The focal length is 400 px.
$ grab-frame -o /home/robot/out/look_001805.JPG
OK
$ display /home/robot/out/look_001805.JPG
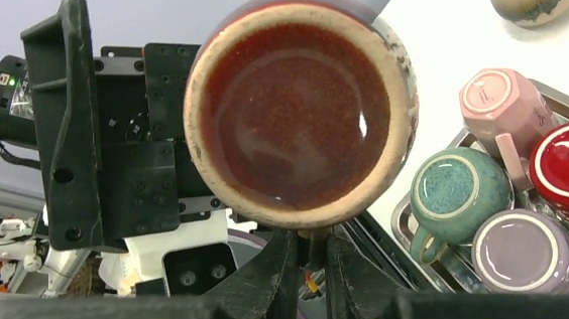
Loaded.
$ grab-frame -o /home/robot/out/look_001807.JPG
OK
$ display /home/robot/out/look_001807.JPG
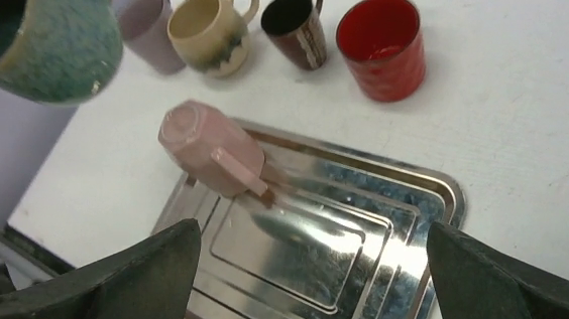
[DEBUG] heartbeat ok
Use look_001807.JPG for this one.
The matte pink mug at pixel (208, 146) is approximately 7.7cm in width.
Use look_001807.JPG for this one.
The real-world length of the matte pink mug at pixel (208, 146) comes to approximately 15.1cm.
